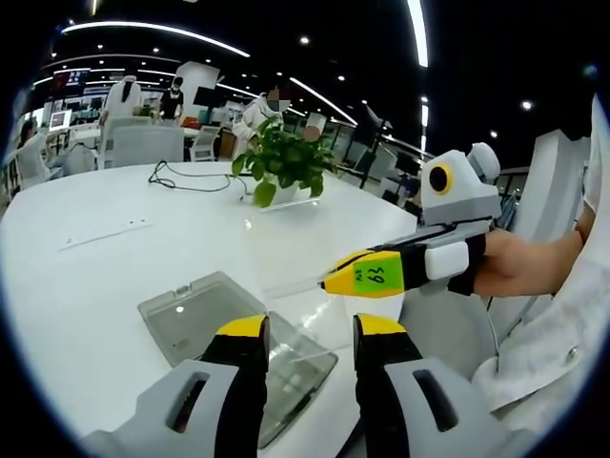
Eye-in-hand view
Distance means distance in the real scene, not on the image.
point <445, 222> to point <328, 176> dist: 1.72 meters
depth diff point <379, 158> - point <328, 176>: 3.55 meters
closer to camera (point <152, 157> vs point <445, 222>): point <445, 222>
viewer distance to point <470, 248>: 0.11 meters
